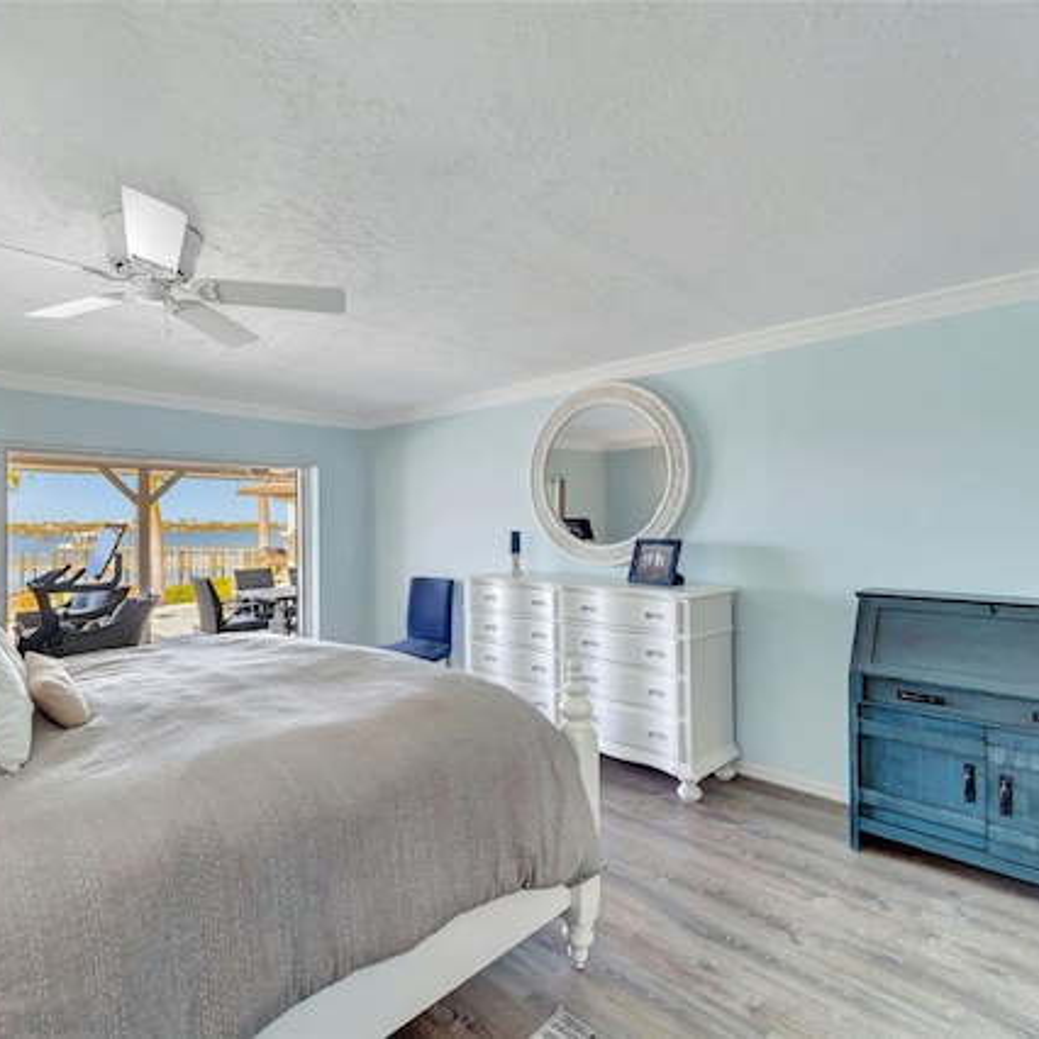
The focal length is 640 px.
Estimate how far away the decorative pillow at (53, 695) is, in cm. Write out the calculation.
Edges: (27, 653), (79, 727)
Real size ≈ 24.2 cm
Apparent size = √((79 - 27)² + (727 - 653)²) = 90 px
Depth = focal length · real size / apparent size = 640 · 24.2 / 90 = 172.1 cm
